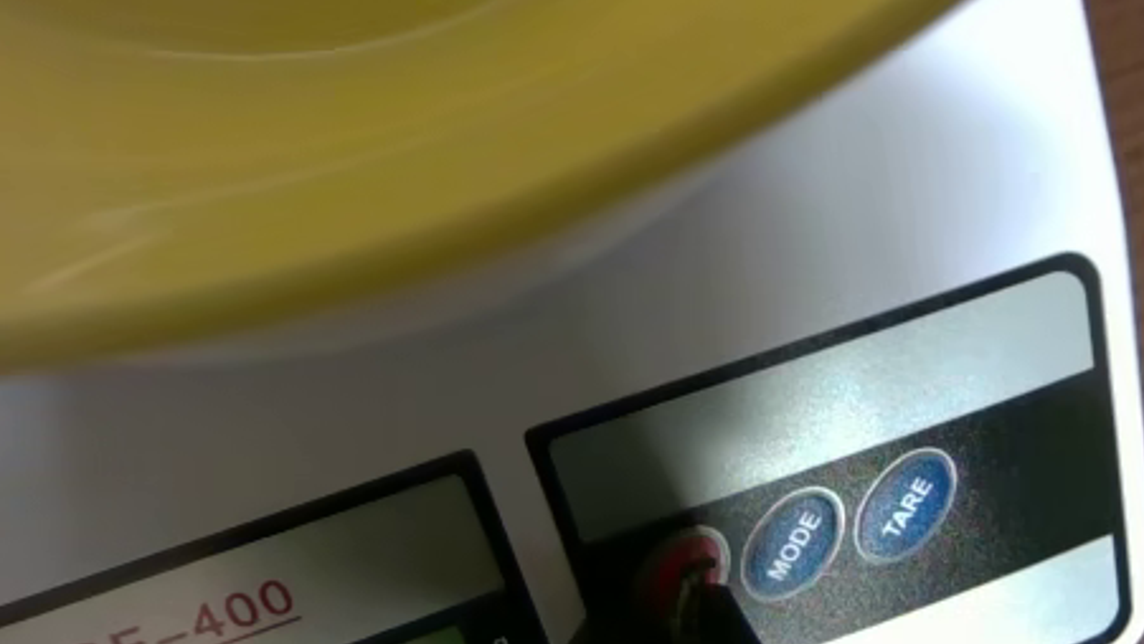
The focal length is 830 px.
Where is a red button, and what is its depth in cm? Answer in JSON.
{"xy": [686, 559], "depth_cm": 9.4}
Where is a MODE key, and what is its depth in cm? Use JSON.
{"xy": [792, 546], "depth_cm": 9.7}
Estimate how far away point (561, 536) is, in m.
0.091
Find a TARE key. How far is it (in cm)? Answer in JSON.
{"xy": [911, 505], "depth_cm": 9.8}
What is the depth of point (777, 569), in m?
0.097
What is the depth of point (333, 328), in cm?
8.0
